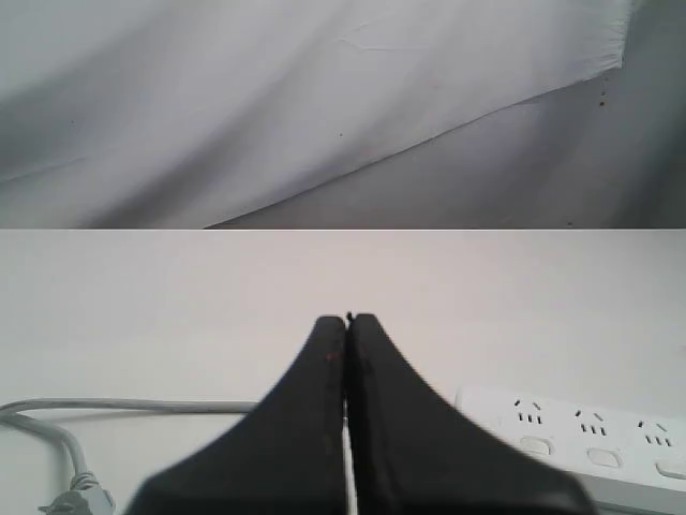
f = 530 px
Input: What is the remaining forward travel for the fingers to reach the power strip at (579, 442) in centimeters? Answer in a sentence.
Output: Along where the gripper points, the separation between its tips and the power strip at (579, 442) is 17.9 cm.
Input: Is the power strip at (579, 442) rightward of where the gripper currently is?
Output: Yep.
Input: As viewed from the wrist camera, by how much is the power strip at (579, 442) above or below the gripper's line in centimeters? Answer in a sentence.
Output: For the arm to point straight at the power strip at (579, 442), its up/down shift in the gripper's own frame is 17.9 cm down.
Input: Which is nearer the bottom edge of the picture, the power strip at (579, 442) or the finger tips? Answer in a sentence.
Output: The power strip at (579, 442) is nearer the bottom of the picture than the finger tips.
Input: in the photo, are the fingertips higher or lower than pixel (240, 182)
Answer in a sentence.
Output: The fingertips are lower in the photo.
